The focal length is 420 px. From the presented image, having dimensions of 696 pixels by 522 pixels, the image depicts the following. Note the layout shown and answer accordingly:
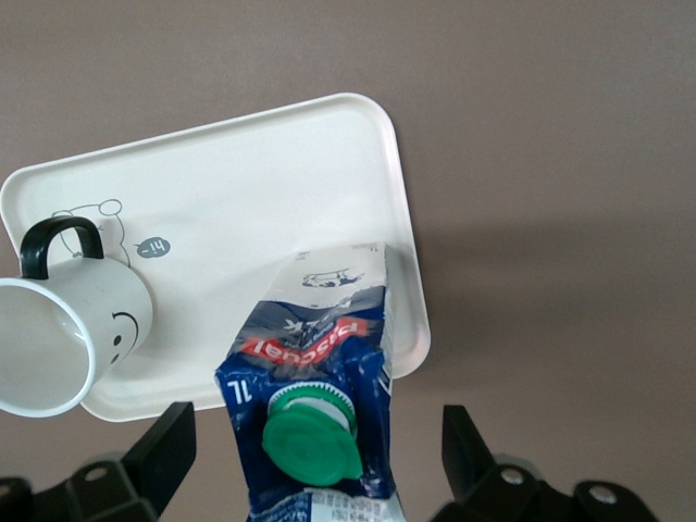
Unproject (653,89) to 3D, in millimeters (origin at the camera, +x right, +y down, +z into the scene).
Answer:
(210, -120, 289)

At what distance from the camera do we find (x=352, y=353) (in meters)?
0.148

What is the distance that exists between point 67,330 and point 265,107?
0.234m

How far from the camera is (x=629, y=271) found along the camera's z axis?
1.049 ft

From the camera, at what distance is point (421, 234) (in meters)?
0.322

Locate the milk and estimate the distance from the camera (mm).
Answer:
(315, 404), 139 mm

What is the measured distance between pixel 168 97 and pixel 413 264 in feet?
0.723

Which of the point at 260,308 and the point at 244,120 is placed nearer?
the point at 260,308

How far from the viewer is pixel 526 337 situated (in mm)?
337

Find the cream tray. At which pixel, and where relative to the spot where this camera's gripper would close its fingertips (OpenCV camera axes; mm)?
[273, 163], offset (-47, -133, 149)

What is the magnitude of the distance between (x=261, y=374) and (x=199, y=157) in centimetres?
22.1

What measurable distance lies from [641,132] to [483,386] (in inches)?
8.83

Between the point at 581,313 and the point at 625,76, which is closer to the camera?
the point at 625,76

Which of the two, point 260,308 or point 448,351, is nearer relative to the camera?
point 260,308

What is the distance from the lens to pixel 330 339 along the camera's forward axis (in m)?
0.167

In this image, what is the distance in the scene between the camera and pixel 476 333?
33.8 cm

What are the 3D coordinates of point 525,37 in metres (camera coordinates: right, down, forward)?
(0.120, -0.154, 0.286)

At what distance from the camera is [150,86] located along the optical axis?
306 mm

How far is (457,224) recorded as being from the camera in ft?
1.044
